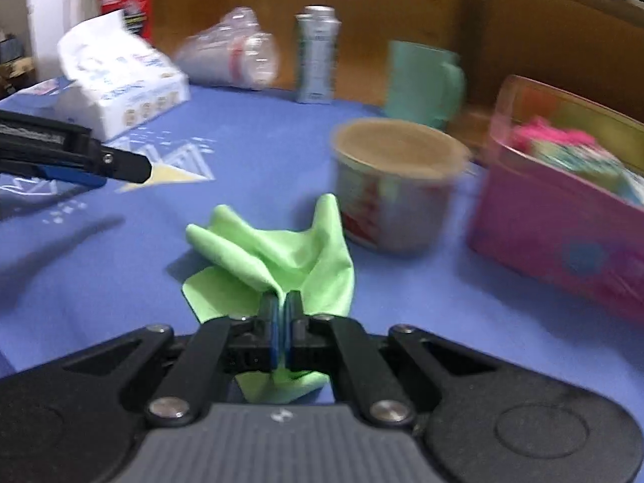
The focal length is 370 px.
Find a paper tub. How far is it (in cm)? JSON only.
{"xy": [395, 187], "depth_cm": 18.7}
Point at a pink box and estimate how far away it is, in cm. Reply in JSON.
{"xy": [590, 237], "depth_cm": 15.0}
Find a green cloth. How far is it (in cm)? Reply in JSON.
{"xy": [275, 257], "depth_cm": 16.1}
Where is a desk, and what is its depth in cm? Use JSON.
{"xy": [115, 292], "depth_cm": 17.9}
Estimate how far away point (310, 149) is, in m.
0.33
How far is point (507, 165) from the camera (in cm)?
17.4
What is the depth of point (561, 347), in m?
0.14
